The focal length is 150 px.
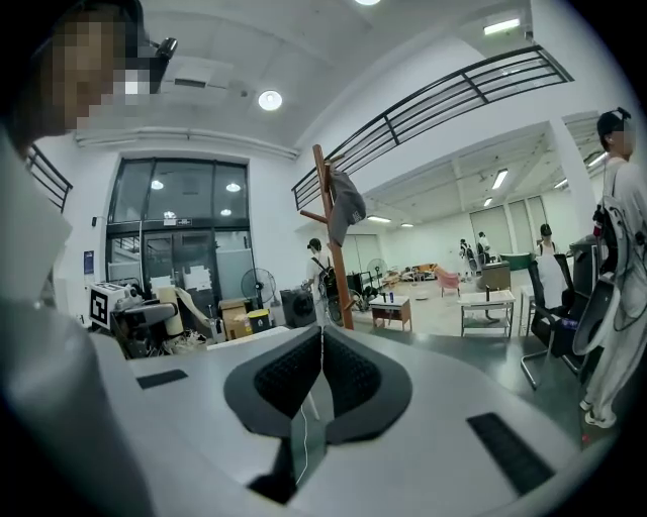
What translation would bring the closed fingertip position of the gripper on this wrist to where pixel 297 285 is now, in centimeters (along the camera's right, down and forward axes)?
(-74.8, 79.8, 393.8)

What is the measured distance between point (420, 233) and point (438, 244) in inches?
38.31

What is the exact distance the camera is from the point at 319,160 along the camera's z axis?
1.614 ft

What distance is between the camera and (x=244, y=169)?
3.803 metres

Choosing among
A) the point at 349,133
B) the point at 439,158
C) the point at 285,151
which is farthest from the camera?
the point at 285,151

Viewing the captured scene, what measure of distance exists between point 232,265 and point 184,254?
1109 mm

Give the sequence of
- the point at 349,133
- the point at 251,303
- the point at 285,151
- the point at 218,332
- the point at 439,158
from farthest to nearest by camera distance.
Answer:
1. the point at 285,151
2. the point at 251,303
3. the point at 349,133
4. the point at 218,332
5. the point at 439,158

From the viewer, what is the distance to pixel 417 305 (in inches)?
147.68

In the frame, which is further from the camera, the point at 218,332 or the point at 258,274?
the point at 258,274

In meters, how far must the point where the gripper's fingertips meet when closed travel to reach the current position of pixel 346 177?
0.497

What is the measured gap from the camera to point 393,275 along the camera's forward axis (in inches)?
277.86

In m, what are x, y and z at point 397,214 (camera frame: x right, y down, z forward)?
(2.415, -1.318, 4.758)

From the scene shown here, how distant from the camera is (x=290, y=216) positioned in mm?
4209

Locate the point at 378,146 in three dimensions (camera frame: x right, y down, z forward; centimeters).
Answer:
(92.5, -187.4, 227.5)

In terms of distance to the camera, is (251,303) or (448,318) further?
(251,303)

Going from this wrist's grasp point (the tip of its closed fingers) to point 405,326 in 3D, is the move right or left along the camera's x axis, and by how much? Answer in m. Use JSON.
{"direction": "right", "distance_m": 1.486}

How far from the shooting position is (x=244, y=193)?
374.7 cm

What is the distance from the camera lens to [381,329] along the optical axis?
97.30 inches

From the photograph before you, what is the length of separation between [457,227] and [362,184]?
5.708 m

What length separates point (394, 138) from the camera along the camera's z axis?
1.998m

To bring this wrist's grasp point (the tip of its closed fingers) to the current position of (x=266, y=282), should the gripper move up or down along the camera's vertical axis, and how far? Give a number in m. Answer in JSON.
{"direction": "down", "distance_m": 0.631}

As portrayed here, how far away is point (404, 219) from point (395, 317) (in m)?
4.370

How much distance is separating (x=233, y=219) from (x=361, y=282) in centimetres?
426.9

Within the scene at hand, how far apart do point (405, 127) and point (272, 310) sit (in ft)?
14.765

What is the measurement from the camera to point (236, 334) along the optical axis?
7.935ft

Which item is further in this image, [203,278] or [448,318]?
[203,278]

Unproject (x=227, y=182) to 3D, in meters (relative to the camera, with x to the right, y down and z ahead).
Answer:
(-2.620, -1.926, 3.475)
